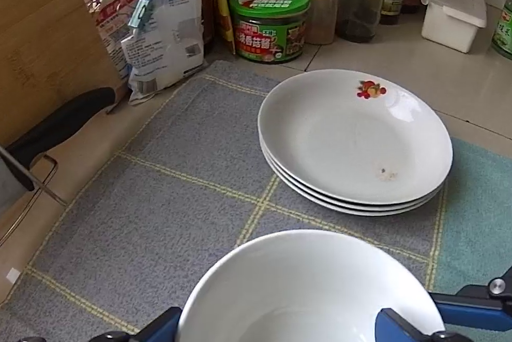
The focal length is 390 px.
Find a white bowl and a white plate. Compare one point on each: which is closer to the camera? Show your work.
White bowl: at (274, 339), depth: about 16.3 cm
White plate: at (384, 149), depth: about 36.5 cm
Compare the depths: 16.3 < 36.5
Closer to the camera: white bowl
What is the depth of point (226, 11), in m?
0.42
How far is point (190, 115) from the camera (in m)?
0.41
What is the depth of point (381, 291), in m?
0.17
